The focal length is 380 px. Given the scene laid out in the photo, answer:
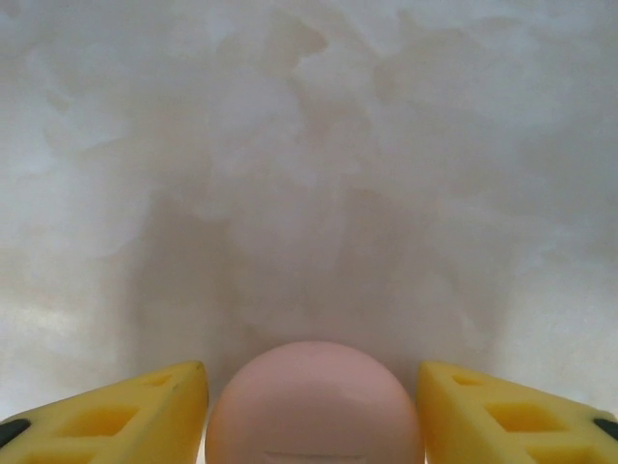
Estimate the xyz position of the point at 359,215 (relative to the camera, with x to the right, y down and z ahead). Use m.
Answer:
(0.012, -0.005, 0.089)

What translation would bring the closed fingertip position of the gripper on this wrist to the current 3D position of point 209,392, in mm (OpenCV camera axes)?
(-26, 4, 2)

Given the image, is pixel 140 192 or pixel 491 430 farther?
pixel 140 192

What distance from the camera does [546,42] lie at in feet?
0.270

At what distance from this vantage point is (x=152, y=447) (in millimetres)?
63

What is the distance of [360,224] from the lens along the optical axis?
8.9cm

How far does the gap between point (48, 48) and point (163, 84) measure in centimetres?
2.7

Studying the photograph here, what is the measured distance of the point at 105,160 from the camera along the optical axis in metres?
0.089

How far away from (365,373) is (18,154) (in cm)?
9.4

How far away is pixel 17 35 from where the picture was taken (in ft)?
0.277

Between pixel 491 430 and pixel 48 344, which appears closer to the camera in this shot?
pixel 491 430

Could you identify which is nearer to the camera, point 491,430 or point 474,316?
point 491,430

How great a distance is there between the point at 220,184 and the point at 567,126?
3.15 inches

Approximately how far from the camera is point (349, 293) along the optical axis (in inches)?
3.63

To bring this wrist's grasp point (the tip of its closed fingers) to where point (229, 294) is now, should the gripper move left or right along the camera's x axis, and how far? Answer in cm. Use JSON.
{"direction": "left", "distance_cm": 2.0}

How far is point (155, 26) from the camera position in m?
0.084

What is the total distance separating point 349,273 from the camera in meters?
0.091

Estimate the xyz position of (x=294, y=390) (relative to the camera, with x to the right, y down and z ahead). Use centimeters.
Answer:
(-0.3, 3.1, 7.8)

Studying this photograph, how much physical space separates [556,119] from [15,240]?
13.1cm

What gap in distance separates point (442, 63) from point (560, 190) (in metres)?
0.040

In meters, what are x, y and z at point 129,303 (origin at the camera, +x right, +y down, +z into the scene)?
(-0.045, 0.017, 0.094)

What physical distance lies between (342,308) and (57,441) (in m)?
0.060

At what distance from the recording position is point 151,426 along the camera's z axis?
0.208ft

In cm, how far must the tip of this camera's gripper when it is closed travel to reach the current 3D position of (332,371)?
1.6
